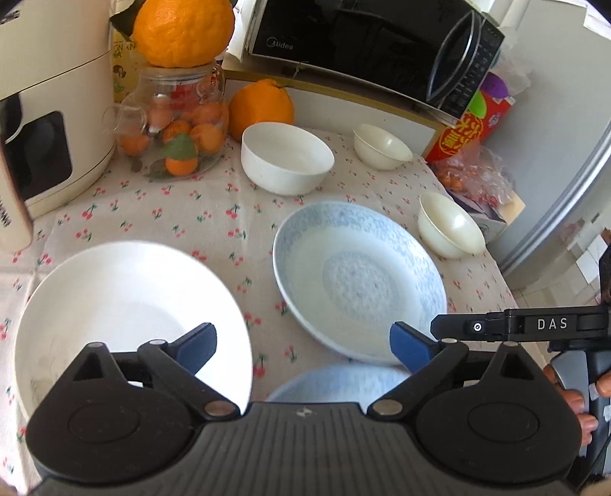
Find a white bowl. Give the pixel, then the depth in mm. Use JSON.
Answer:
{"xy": [286, 160], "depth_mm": 345}

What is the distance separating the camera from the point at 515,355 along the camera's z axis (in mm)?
75

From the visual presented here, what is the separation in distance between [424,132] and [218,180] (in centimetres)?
49.6

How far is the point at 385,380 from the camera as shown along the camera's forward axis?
19.1cm

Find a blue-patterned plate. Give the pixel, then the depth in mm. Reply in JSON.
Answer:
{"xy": [359, 282], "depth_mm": 270}

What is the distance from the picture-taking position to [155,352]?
0.083m

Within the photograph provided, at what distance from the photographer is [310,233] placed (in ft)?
0.914

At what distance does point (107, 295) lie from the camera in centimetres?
18.0

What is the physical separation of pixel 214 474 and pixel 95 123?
30.1 cm

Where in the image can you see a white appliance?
(49, 115)

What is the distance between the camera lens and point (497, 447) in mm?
38

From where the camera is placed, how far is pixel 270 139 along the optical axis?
0.334 m

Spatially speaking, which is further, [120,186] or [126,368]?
[120,186]

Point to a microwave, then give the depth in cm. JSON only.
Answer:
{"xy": [374, 50], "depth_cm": 35.8}

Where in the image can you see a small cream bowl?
(382, 147)

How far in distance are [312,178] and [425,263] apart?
0.504 ft

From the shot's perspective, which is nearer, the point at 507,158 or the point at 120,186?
the point at 120,186

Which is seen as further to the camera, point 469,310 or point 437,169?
point 437,169

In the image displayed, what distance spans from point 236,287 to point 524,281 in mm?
1152

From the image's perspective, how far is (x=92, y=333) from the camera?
6.42 inches

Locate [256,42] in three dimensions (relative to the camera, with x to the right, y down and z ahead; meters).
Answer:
(-0.065, -0.302, 0.308)

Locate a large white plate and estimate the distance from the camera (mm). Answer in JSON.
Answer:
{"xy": [125, 305], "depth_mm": 184}

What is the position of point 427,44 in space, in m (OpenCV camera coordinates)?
(0.219, -0.380, 0.361)
